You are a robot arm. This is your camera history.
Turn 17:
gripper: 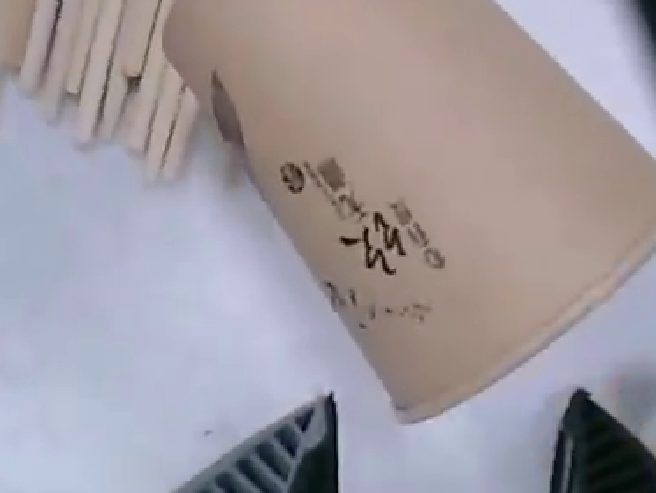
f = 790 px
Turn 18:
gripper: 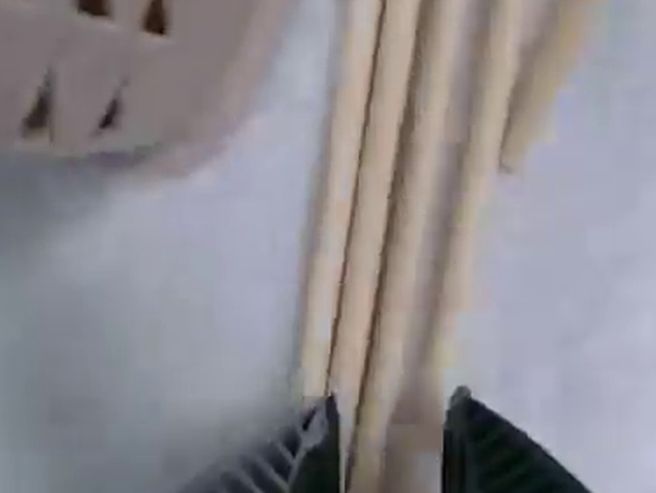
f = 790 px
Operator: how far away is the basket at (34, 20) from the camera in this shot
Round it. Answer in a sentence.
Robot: Its depth is about 8 cm.
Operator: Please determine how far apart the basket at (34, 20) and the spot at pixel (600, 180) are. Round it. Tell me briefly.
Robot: About 9 cm.
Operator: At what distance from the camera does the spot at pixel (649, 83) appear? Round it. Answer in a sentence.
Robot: That's 13 cm.
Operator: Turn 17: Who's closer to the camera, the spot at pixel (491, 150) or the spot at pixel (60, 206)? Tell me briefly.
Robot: Should be the spot at pixel (491, 150).
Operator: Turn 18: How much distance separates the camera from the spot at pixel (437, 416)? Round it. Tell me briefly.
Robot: Close to 14 cm.
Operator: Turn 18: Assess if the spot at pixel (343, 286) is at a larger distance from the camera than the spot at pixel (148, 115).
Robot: yes
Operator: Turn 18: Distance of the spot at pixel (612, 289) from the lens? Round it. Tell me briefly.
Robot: Estimated at 13 cm.
